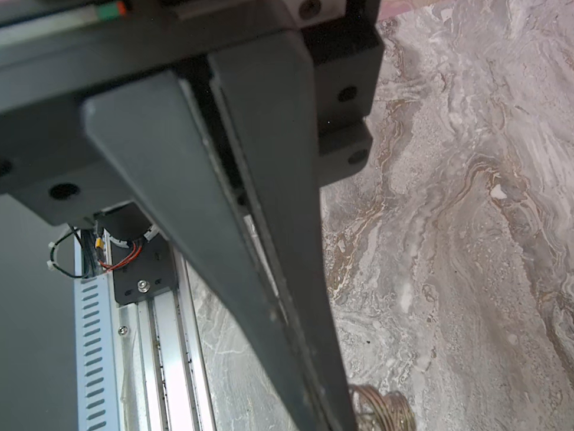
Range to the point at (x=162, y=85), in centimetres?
8.0 centimetres.
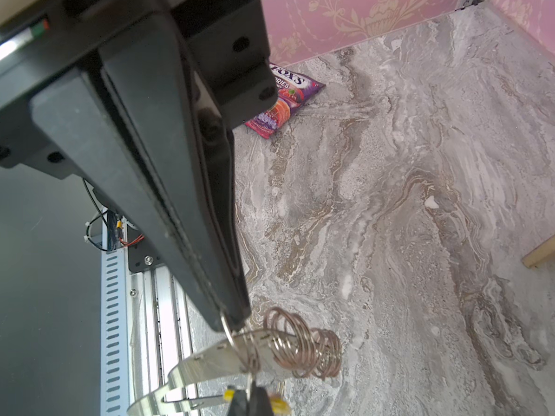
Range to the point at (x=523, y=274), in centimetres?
42.8 centimetres.
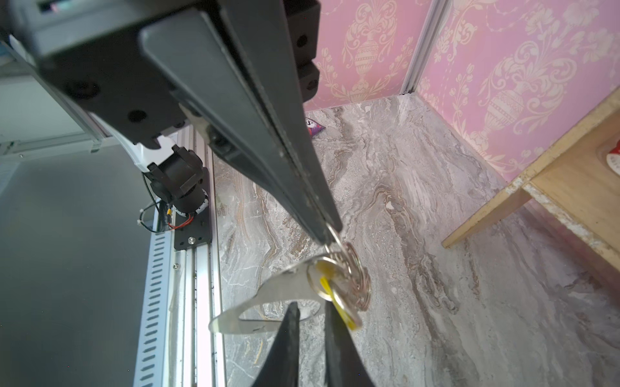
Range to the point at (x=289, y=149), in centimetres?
7.0 centimetres.
